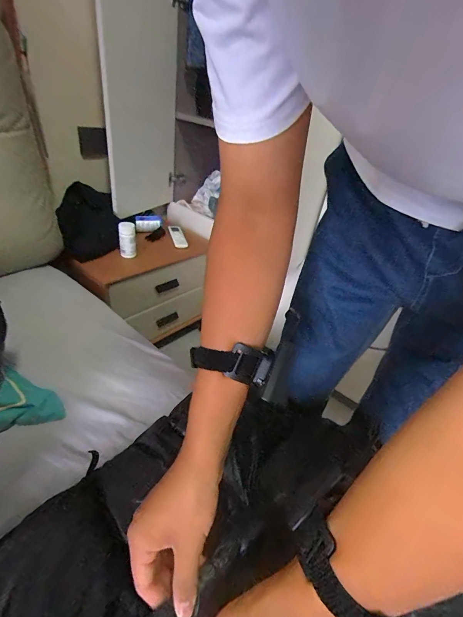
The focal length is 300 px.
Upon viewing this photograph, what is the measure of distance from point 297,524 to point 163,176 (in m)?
1.275

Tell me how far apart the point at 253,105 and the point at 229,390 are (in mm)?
244

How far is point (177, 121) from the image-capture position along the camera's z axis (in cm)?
122.9

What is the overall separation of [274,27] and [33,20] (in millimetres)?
907

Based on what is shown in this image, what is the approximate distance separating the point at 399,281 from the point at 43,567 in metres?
0.538

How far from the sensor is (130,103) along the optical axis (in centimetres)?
99.1

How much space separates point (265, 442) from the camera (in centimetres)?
51.1

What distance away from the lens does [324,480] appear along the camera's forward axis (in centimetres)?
45.6

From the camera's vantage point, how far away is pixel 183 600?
0.269 meters

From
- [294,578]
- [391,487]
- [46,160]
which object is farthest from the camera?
[46,160]

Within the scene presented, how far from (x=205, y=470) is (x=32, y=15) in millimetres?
1069

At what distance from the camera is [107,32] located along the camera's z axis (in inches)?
32.72

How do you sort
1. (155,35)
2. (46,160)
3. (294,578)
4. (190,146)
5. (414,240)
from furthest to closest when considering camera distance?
(190,146), (155,35), (46,160), (414,240), (294,578)

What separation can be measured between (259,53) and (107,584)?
0.493 meters

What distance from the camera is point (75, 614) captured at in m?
0.292

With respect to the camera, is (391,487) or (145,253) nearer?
(391,487)

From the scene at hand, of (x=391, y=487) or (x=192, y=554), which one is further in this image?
(x=192, y=554)

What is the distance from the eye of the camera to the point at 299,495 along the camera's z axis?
459 mm

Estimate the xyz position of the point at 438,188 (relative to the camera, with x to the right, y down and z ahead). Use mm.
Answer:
(160, -93, 234)

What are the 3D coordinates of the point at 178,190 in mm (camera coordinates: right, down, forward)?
(-249, -548, 1403)

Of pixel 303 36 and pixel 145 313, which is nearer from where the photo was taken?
pixel 303 36

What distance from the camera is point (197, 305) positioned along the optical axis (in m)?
1.313

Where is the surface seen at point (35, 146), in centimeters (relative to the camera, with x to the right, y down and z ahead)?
(-53.7, -44.4, 82.6)
